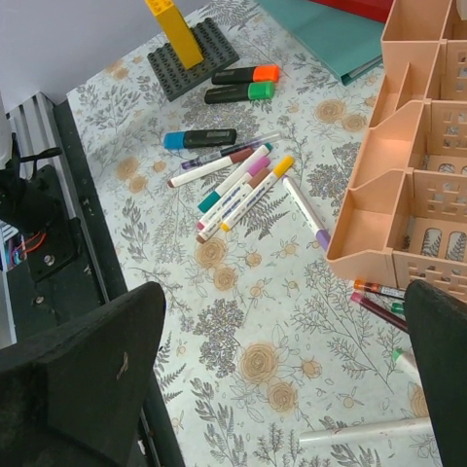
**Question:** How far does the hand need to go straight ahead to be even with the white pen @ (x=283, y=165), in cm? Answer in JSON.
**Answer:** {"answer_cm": 31.9}

